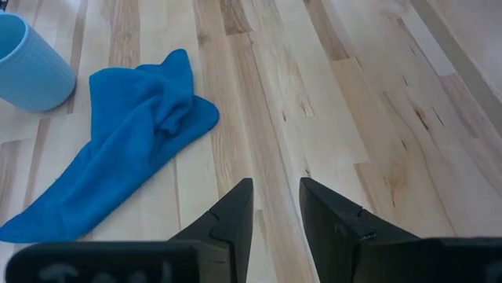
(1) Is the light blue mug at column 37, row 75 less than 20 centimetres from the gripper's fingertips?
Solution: No.
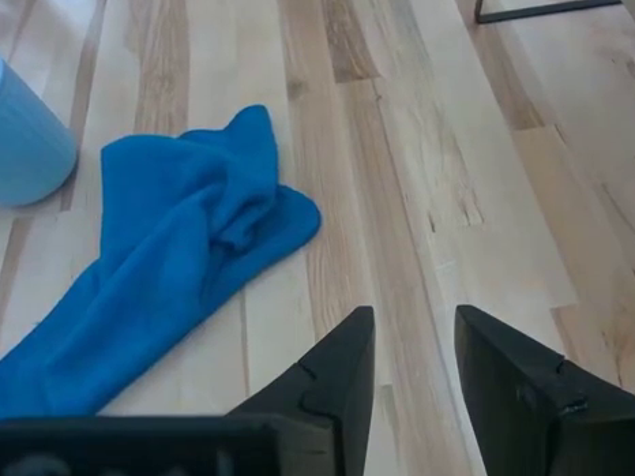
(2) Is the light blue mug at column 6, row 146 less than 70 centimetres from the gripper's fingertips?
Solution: Yes.
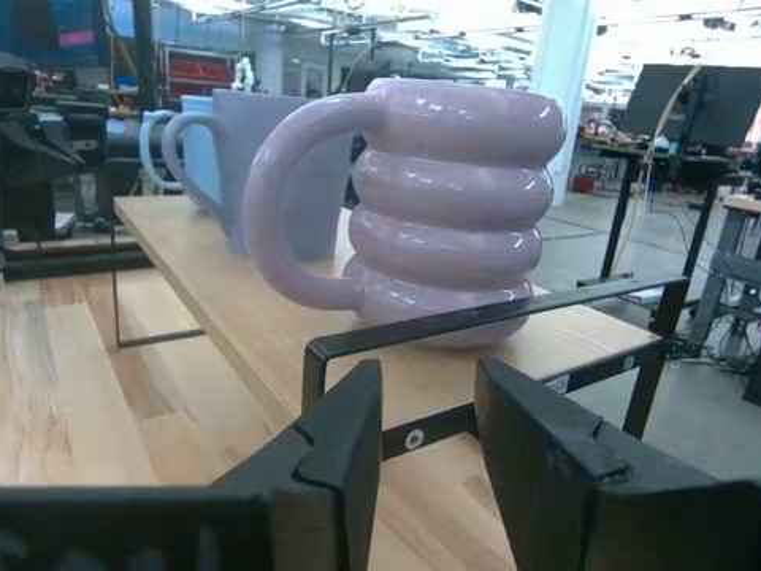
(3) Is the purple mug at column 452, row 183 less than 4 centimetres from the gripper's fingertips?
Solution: No.
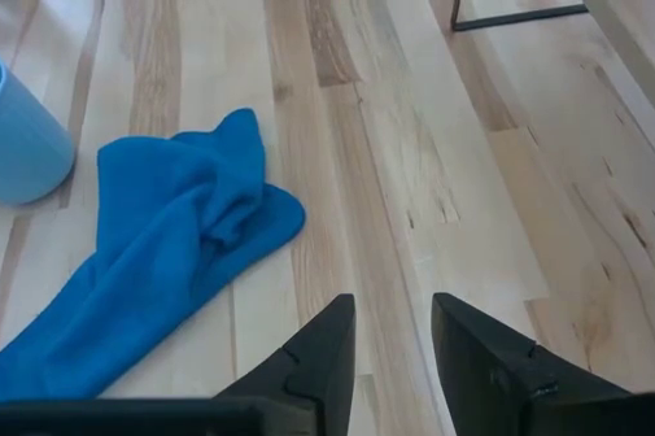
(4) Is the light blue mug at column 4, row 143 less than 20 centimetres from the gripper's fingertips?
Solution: No.
